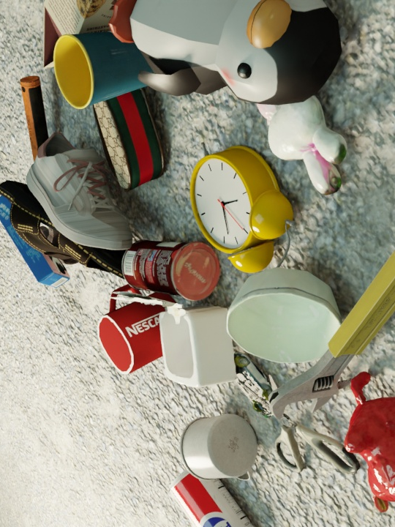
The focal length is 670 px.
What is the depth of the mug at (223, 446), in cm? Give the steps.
Edges: (181, 446), (257, 446)
Physical span across the view ≈ 10.2 cm
Span in pixels = 257 - 181 = 76 px
Distance from the camera = focal length · physical span / span in pixels = 670 · 10.2 / 76 = 89.9 cm
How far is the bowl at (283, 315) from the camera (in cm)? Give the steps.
Edges: (227, 315), (340, 315)
Physical span across the view ≈ 11.7 cm
Span in pixels = 340 - 227 = 113 px
Distance from the camera = focal length · physical span / span in pixels = 670 · 11.7 / 113 = 69.4 cm
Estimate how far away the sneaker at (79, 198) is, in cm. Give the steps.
Edges: (52, 133), (127, 249)
Physical span across the view ≈ 18.6 cm
Span in pixels = √((127 - 52)² + (249 - 133)²) = 138 px
Distance from the camera = focal length · physical span / span in pixels = 670 · 18.6 / 138 = 90.3 cm
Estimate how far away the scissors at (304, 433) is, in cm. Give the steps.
Edges: (237, 379), (358, 470)
Physical span across the view ≈ 17.7 cm
Span in pixels = √((358 - 237)² + (470 - 379)²) = 151 px
Distance from the camera = focal length · physical span / span in pixels = 670 · 17.7 / 151 = 78.5 cm
